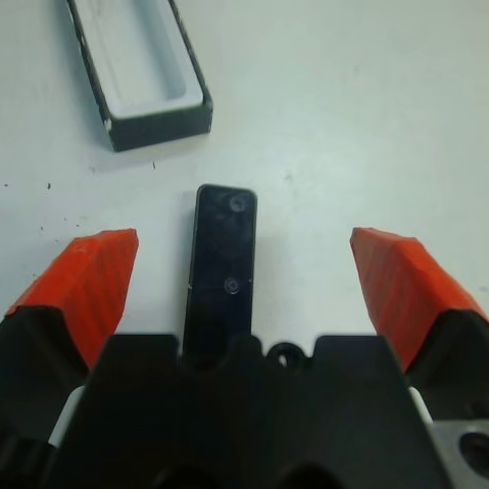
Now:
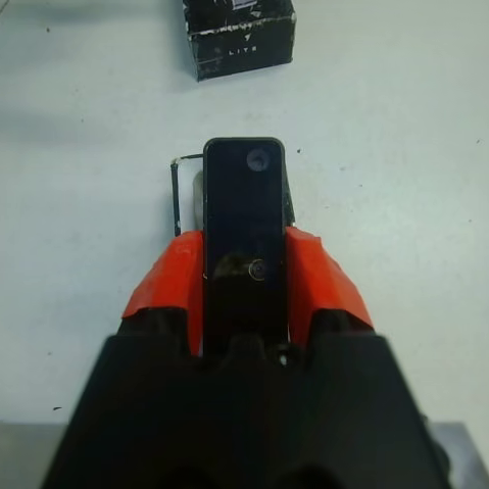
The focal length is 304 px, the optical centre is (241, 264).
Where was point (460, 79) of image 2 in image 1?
out of view
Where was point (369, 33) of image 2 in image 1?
out of view
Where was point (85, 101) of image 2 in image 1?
out of view
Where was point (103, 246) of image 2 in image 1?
out of view
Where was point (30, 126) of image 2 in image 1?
out of view
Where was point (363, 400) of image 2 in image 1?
on the gripper
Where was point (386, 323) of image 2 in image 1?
[259, 86]
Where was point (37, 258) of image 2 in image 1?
out of view
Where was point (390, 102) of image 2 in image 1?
out of view
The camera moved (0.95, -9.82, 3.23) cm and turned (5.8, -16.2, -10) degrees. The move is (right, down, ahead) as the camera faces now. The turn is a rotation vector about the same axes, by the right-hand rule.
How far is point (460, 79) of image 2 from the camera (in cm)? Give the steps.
In image 1: out of view, so can't triangulate
Depth by eye ≈ 16.0 cm
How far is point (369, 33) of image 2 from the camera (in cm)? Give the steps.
In image 1: out of view, so can't triangulate
Depth by eye ≈ 17.3 cm
